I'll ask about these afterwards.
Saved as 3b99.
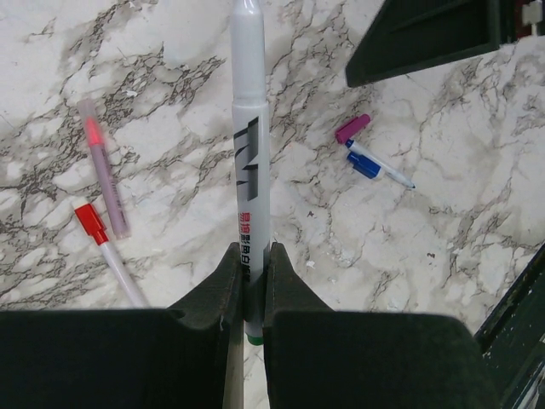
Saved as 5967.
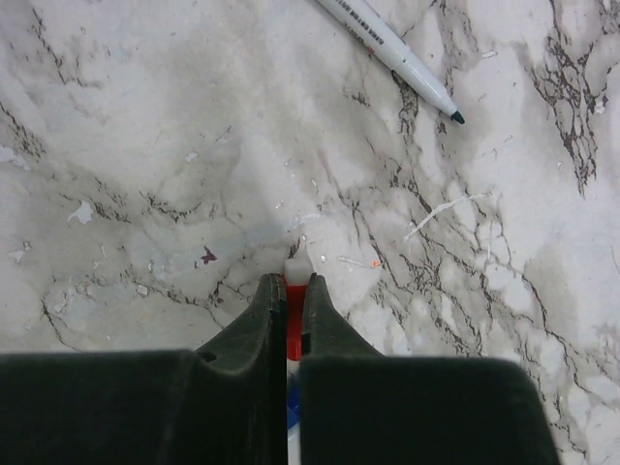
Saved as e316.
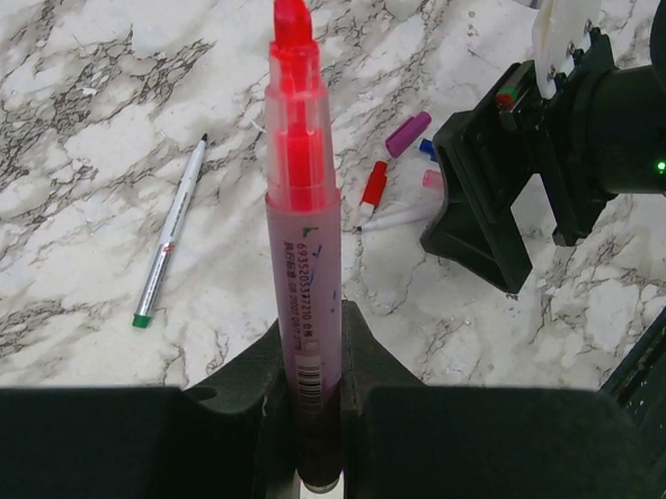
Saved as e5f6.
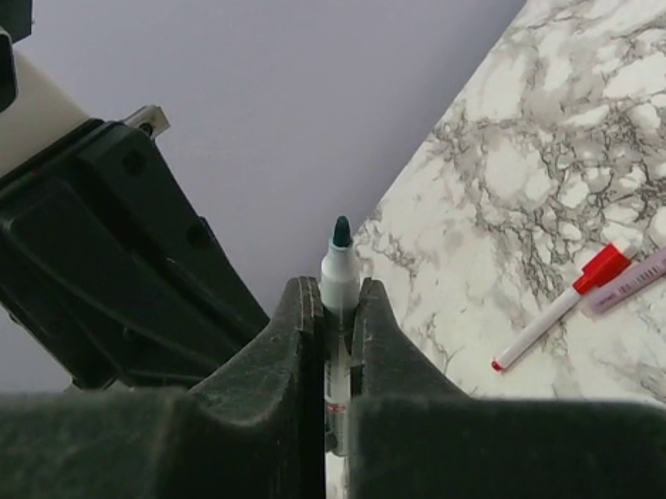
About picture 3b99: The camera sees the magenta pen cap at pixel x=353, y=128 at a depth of 13.0 inches.
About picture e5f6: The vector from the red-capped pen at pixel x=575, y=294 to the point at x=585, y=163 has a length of 4.5 inches.
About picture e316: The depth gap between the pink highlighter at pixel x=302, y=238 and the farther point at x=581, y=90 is 5.1 inches.
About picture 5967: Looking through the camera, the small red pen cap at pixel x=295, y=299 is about 5.7 inches away.
